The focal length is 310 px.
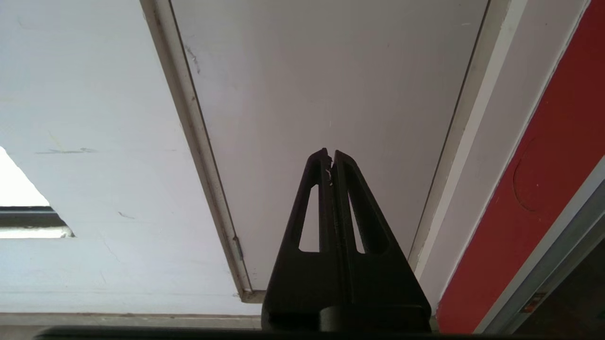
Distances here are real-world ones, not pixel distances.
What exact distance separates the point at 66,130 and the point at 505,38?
82.8 centimetres

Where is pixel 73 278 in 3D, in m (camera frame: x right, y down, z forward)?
(-0.769, 0.348, 0.987)

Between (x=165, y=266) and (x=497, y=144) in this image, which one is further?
(x=165, y=266)

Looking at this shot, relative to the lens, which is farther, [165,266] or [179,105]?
[165,266]

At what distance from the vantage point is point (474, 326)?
77.5 cm

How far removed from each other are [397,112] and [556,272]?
41.8 centimetres

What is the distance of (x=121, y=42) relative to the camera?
50.3cm

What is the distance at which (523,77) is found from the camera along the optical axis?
0.520 metres

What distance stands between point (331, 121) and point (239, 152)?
0.212m

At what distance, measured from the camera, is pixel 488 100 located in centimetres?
55.3

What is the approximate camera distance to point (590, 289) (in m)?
0.608

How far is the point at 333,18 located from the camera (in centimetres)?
49.8

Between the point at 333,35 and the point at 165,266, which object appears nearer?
the point at 333,35

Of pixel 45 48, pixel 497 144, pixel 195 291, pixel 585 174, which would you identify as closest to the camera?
pixel 585 174

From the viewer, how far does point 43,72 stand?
539 millimetres

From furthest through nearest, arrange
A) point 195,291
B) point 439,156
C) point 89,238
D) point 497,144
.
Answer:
point 195,291, point 89,238, point 439,156, point 497,144

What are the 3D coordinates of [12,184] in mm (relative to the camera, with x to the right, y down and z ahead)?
(-804, 35, 820)

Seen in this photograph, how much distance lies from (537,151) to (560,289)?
0.290 meters

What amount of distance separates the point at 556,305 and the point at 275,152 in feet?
2.232

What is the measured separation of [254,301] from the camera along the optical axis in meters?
1.054

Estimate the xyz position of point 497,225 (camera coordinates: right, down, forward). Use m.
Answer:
(0.416, 0.117, 0.673)

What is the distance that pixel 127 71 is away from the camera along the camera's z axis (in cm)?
53.4

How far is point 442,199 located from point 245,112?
50.3cm
